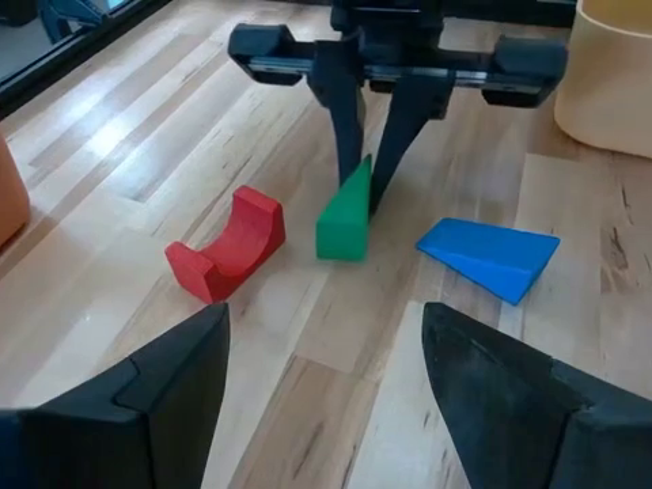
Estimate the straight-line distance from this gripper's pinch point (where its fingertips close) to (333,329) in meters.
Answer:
0.109

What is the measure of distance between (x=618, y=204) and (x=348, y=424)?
0.678 ft

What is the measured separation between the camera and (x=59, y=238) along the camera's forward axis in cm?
26.1

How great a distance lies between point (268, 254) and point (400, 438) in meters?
0.116

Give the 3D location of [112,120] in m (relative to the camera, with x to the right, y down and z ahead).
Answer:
(-0.175, -0.102, 0.347)

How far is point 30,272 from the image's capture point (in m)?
0.243

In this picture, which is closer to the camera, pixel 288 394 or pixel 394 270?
pixel 288 394

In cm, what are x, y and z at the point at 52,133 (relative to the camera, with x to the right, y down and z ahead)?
(-22.1, -9.0, 33.8)

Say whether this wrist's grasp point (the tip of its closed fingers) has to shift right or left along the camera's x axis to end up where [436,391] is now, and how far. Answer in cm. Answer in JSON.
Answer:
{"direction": "right", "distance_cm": 2.3}

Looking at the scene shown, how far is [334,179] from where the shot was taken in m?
0.291

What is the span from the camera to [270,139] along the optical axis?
32.3cm

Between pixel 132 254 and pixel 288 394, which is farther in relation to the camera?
pixel 132 254

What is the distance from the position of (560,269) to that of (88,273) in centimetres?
25.8

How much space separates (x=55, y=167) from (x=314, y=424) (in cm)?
26.6

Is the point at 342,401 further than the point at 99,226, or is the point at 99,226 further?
the point at 99,226

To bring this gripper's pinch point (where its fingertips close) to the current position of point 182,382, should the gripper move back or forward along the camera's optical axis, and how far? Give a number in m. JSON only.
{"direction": "back", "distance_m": 0.041}

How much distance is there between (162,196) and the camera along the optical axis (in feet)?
0.934

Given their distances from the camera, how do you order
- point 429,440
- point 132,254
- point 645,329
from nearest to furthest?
point 429,440 → point 645,329 → point 132,254

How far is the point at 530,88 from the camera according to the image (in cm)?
23.5

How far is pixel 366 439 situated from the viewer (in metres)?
0.182

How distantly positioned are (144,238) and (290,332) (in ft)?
0.368

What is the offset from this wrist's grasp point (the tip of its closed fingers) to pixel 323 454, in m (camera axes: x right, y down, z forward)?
(-0.002, 0.065, 0.069)

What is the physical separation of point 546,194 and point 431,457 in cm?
17.6

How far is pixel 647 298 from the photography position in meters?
0.226

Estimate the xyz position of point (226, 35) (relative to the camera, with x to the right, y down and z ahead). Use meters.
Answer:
(-0.102, -0.213, 0.442)

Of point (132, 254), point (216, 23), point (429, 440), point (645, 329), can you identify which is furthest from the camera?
point (216, 23)

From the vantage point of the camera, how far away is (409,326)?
21.7 centimetres
